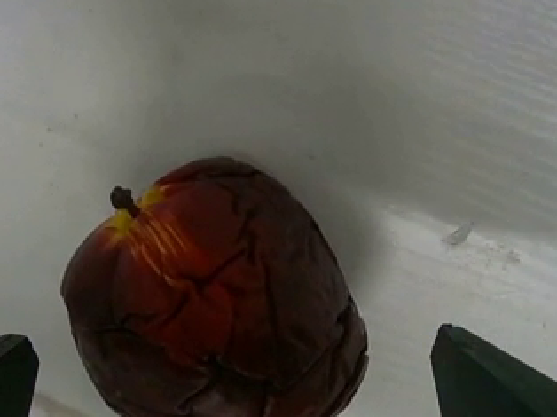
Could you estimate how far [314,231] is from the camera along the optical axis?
16.4 cm

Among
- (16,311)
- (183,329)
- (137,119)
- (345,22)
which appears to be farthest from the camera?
(16,311)

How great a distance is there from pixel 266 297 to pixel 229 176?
3.1 cm

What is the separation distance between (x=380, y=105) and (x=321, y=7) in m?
0.026

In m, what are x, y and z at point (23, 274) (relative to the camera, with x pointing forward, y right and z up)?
(0.219, -0.081, -0.021)

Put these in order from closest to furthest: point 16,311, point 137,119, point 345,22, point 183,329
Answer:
point 183,329 < point 345,22 < point 137,119 < point 16,311

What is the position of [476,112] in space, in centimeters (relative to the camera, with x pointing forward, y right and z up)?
(16.5, 4.6, 2.2)

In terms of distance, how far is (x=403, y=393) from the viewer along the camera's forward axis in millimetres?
201

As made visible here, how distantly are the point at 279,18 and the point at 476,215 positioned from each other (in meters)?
0.068

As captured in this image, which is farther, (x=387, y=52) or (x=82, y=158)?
(x=82, y=158)

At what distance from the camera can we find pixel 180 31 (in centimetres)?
17.4

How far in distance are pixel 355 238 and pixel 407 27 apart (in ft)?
0.180

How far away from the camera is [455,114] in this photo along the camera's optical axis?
16.6 centimetres

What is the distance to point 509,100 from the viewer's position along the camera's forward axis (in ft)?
0.529

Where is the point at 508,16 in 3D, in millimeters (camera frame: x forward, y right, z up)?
(155, 49, 41)

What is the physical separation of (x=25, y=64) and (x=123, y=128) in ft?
0.103

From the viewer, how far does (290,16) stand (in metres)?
0.166

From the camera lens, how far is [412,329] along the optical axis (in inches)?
7.54

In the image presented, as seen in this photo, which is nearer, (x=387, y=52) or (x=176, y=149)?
(x=387, y=52)

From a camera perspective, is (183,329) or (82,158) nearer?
(183,329)

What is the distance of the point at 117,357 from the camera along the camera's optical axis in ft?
0.471

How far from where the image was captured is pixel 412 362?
0.643 feet
